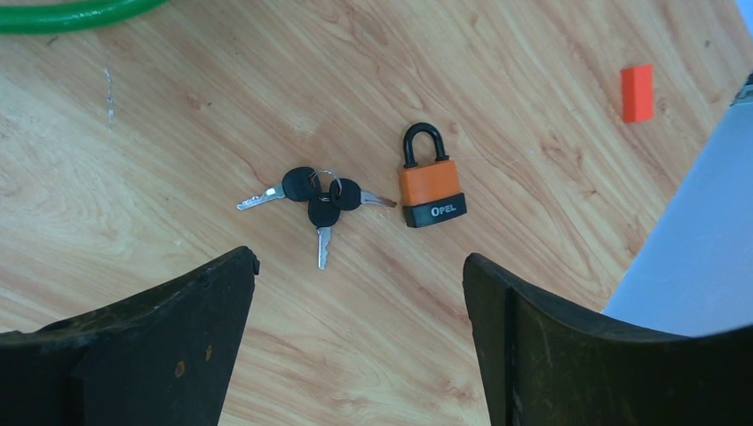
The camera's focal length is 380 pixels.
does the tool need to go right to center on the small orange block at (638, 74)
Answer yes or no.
Yes
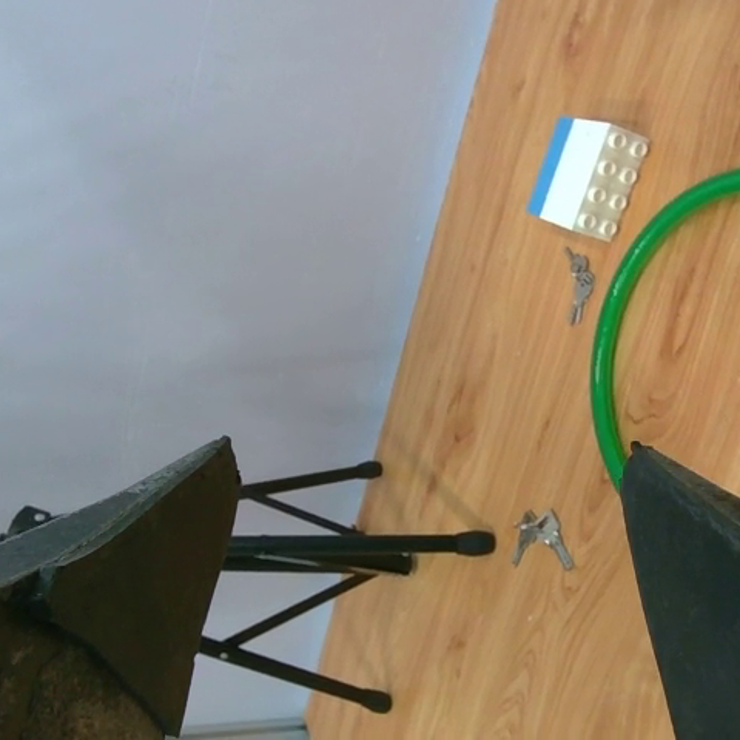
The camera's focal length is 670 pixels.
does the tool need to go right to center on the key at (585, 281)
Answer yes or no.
Yes
